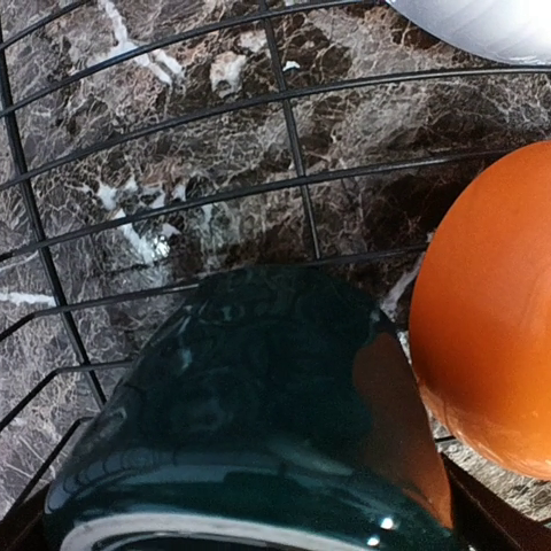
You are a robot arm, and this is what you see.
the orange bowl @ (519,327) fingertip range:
75 mm
